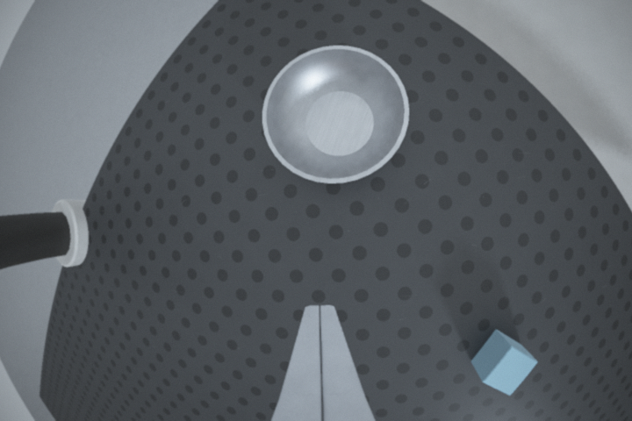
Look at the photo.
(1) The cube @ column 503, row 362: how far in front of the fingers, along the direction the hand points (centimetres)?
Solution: That'd be 1.5 cm.
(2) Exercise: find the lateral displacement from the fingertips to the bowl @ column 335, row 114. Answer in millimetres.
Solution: About 14 mm right, I think.
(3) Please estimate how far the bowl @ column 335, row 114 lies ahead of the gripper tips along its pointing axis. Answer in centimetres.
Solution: About 13.0 cm along the axis.
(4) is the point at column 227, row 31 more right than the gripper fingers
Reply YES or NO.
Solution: NO
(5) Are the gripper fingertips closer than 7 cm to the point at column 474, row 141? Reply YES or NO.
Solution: NO
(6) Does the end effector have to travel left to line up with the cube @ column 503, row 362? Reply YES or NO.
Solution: NO
